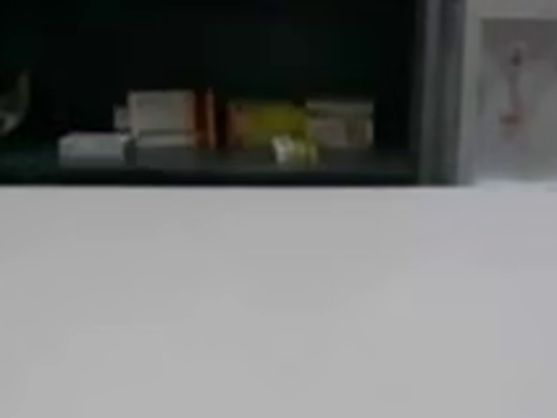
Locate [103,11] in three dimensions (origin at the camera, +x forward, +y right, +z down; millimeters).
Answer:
(1949, -359, -415)

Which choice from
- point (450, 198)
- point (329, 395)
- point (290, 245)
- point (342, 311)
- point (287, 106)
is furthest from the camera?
point (287, 106)

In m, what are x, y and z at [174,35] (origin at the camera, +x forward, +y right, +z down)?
(1.959, -0.213, -0.372)

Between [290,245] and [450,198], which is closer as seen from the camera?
[290,245]

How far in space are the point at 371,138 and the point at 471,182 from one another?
31.0cm

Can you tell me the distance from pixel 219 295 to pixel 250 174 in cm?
125.7

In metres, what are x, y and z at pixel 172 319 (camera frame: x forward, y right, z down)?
(0.485, -0.056, 0.061)

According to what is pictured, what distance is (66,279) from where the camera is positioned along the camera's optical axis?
1.760ft

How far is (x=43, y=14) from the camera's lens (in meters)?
1.960

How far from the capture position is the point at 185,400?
1.342 feet

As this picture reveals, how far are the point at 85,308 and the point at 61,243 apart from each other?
3.82 inches

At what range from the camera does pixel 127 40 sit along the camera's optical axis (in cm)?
197.0

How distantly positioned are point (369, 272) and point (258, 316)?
3.36 inches

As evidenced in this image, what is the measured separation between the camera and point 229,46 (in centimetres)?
195.8

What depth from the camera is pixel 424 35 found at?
1716 millimetres

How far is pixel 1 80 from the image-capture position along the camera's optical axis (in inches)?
79.32

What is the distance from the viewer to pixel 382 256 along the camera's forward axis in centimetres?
55.4

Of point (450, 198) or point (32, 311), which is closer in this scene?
point (32, 311)

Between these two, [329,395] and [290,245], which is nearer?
[329,395]

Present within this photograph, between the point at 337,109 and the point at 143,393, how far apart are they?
1.504 meters

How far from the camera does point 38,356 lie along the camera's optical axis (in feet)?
1.493

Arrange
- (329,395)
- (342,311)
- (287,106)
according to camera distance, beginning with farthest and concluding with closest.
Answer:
(287,106), (342,311), (329,395)

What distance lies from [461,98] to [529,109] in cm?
14.0
